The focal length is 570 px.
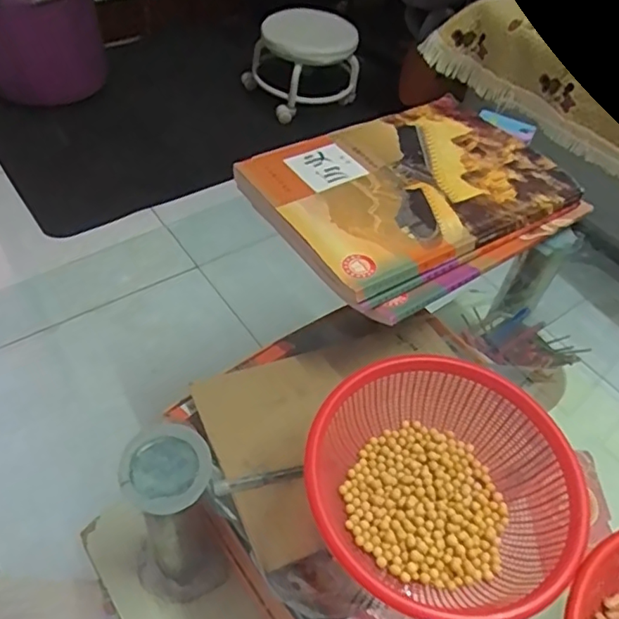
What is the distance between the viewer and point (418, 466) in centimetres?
39.8

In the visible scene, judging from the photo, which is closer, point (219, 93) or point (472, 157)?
point (472, 157)

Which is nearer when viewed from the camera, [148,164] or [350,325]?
[350,325]

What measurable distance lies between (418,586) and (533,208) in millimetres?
371

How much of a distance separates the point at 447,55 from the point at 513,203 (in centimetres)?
74.9

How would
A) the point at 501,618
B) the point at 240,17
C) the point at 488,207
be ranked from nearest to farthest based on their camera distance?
the point at 501,618 → the point at 488,207 → the point at 240,17

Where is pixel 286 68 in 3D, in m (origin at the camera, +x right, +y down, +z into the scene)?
(-0.054, -0.564, 1.325)

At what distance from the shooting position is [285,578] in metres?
0.418

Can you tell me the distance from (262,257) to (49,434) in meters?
0.512

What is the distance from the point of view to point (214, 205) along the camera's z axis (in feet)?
3.794

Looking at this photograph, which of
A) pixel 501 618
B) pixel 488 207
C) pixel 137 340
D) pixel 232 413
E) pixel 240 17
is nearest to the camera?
pixel 501 618

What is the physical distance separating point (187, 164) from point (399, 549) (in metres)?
1.215

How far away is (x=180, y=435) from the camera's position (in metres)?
0.411

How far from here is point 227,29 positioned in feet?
4.388

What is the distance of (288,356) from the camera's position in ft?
1.781

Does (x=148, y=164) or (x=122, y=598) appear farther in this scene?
(x=148, y=164)

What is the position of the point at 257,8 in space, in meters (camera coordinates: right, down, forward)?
(-0.125, -0.729, 1.368)

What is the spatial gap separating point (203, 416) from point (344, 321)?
7.28 inches

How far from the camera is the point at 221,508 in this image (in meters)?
0.424

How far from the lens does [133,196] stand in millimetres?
1403

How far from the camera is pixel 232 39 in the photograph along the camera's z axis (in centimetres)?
136.0

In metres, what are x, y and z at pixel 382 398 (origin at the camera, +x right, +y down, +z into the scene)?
(0.053, 0.065, 0.410)

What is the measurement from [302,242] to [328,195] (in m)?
0.074
